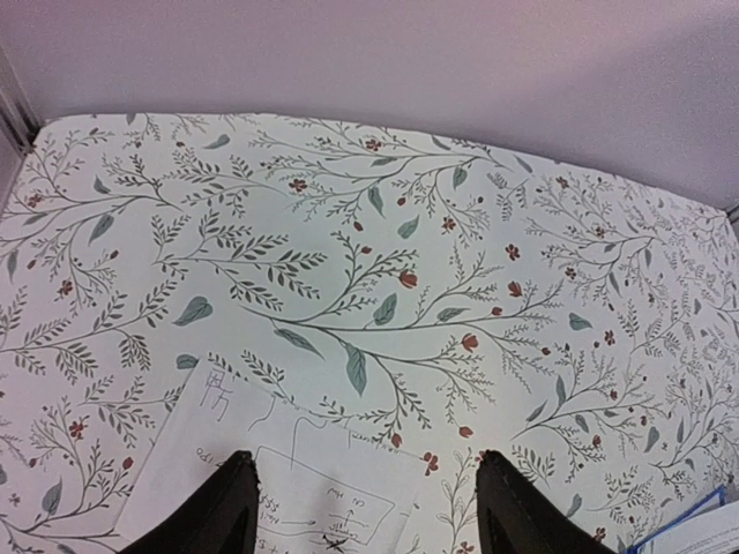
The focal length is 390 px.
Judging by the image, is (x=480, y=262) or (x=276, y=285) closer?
(x=276, y=285)

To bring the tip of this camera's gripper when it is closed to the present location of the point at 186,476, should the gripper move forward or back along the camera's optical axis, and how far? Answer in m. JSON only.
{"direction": "forward", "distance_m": 0.134}

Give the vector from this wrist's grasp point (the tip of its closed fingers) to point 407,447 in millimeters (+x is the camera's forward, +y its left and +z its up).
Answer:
(178, -30, -77)

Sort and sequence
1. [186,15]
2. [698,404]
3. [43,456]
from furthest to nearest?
[698,404] > [186,15] > [43,456]

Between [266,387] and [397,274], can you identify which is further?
[397,274]

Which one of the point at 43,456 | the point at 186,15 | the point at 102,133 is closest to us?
the point at 43,456

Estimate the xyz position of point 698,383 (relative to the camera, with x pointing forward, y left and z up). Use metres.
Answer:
(0.361, -0.420, -0.142)

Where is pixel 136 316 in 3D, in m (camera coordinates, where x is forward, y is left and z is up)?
(0.264, 0.174, -0.035)

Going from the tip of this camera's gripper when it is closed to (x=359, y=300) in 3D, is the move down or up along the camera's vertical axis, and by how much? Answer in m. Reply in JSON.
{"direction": "up", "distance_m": 0.029}

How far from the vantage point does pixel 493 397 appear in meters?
0.300

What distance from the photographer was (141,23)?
0.840 feet

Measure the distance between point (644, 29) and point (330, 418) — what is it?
456mm

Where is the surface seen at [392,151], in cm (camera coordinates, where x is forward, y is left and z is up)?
(38.4, -2.6, 12.0)

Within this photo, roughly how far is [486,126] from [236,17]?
28.6 centimetres

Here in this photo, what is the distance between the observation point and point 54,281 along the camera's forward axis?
0.838ft

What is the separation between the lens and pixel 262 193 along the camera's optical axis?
332 millimetres

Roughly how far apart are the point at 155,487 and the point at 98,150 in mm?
306

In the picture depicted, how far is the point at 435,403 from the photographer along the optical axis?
0.948 feet

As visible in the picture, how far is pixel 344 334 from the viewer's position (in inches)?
11.68

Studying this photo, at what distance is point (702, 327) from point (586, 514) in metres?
0.328

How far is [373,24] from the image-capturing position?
292mm

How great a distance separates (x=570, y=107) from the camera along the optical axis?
1.241 feet

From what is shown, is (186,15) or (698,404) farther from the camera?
(698,404)

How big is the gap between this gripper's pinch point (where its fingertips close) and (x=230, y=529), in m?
0.037

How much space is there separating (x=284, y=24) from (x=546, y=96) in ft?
0.905

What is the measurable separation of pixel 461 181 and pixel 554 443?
26.8 centimetres

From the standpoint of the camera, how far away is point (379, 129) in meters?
0.394
